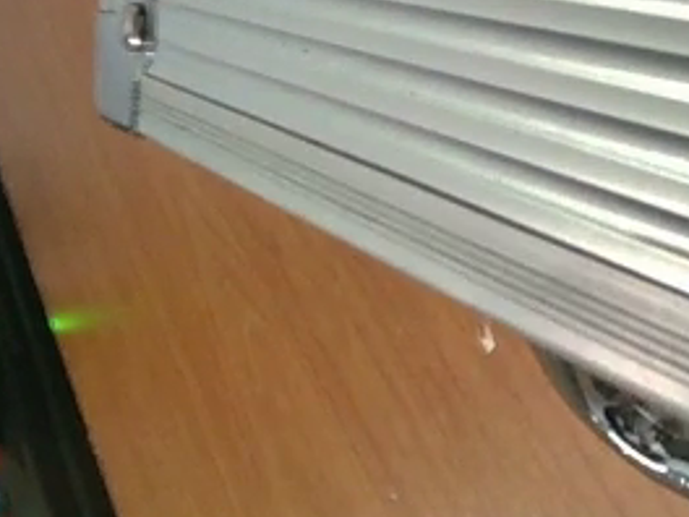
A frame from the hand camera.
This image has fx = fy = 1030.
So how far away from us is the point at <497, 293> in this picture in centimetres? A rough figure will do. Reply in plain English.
The camera is 8 cm from the point at <497, 293>.
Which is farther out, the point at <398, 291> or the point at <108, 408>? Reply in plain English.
The point at <108, 408> lies farther out.
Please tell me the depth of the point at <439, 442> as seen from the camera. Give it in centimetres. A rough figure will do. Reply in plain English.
Roughly 20 cm from the viewpoint.
